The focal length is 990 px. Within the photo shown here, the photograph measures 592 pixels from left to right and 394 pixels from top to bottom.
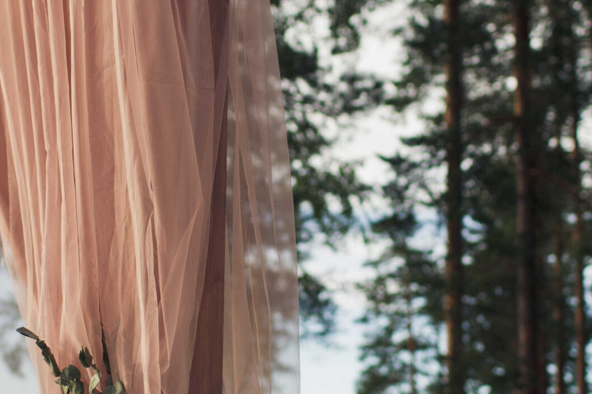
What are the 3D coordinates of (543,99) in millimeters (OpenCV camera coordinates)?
(2152, -851, 8604)

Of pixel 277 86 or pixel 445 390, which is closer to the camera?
pixel 277 86

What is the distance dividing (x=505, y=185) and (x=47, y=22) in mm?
7178

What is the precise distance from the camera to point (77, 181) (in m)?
1.83

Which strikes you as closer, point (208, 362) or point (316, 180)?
point (208, 362)

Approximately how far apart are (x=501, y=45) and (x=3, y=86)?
343 inches

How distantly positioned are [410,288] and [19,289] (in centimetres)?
891

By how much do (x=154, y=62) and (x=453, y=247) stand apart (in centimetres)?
674

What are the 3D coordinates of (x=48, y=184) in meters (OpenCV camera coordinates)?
(-0.47, -0.02, 1.89)

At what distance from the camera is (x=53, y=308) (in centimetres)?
183

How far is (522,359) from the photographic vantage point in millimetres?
8016

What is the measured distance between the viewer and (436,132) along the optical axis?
8.44m

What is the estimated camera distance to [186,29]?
187 centimetres

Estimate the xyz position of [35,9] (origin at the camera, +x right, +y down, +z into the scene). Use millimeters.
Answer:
(-522, -376, 1991)

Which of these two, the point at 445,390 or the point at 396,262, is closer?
the point at 445,390

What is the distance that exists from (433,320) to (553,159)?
7.37ft

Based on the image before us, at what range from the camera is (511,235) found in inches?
393

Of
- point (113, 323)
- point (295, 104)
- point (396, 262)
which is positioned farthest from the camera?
point (396, 262)

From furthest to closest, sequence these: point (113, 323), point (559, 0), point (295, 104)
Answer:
point (559, 0)
point (295, 104)
point (113, 323)

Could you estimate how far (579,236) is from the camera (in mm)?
10936

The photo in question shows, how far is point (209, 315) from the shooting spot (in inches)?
72.7

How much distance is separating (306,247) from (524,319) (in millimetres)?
1996

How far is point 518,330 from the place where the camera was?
31.6ft
